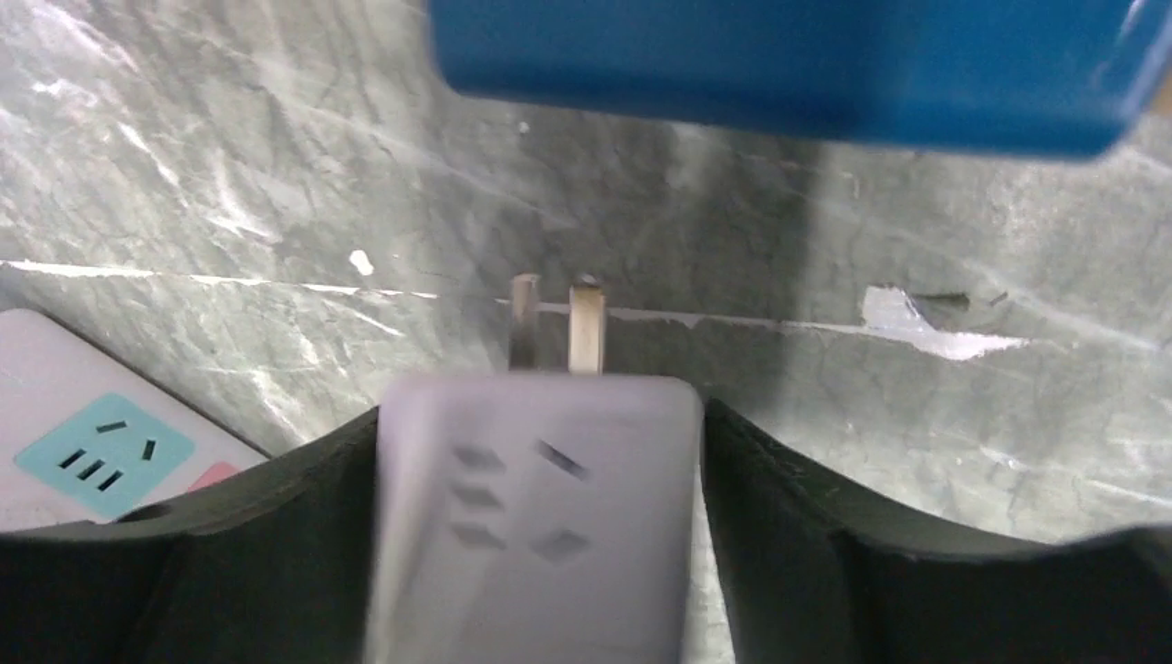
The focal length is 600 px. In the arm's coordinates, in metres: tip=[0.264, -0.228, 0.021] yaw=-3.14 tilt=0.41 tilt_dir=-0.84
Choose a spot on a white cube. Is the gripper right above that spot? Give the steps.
White cube: pixel (532, 526)
Going straight down, the gripper lands at: (560, 405)
Offset right in the image ≈ 0.009 m, after correcting for the viewing angle (in raw pixels, the point is left of the landing spot)
Offset up in the image ≈ 0.006 m, after correcting for the viewing angle (in raw pixels, the point is below the landing spot)
Image right, in the arm's axes = (cos(yaw), sin(yaw)) = (cos(-3.14), sin(-3.14)) = (-1.000, -0.002)
Image up, in the arm's axes = (-sin(yaw), cos(yaw)) = (0.002, -1.000)
Move = offset right × image right + offset up × image up = 0.009 × (-1.000, -0.002) + 0.006 × (0.002, -1.000) = (-0.009, -0.006) m
Target = tip + move = (0.264, -0.228) + (-0.009, -0.006) = (0.255, -0.234) m
Distance to move = √((-0.009)² + (-0.006)²) = 0.011 m
Lined up (within 0.02 m)? 0.011 < 0.02, so yes
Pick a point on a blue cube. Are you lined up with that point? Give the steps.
Blue cube: pixel (788, 69)
Going straight down, the gripper lands at: (560, 405)
Offset right in the image ≈ 0.039 m
Offset up in the image ≈ 0.088 m
Image right, in the arm's axes = (cos(yaw), sin(yaw)) = (cos(-3.14), sin(-3.14)) = (-1.000, -0.002)
Image up, in the arm's axes = (-sin(yaw), cos(yaw)) = (0.002, -1.000)
Move = offset right × image right + offset up × image up = 0.039 × (-1.000, -0.002) + 0.088 × (0.002, -1.000) = (-0.039, -0.088) m
Target = tip + move = (0.264, -0.228) + (-0.039, -0.088) = (0.225, -0.316) m
Distance to move = √((-0.039)² + (-0.088)²) = 0.096 m
Lined up (within 0.02 m)? 0.096 ≥ 0.02, so no
